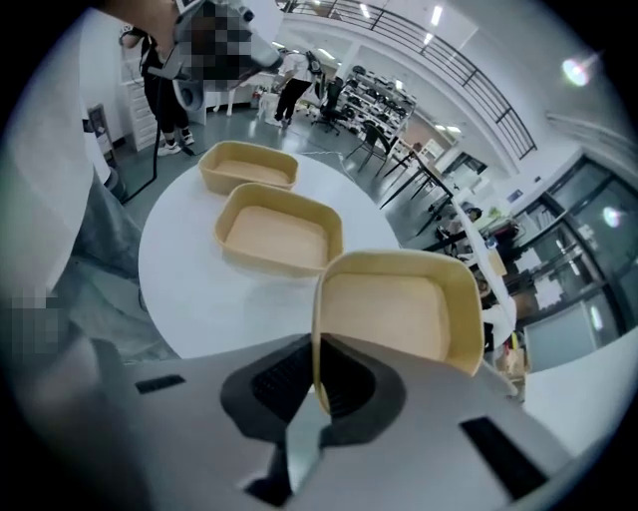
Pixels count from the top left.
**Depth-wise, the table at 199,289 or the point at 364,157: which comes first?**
the table at 199,289

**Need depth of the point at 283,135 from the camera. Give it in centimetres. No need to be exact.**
188 cm

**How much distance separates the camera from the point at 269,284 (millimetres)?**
193 mm

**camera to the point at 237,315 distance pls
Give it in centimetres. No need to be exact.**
16 cm

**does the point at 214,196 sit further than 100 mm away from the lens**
yes

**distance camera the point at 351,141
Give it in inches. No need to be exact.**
118 in

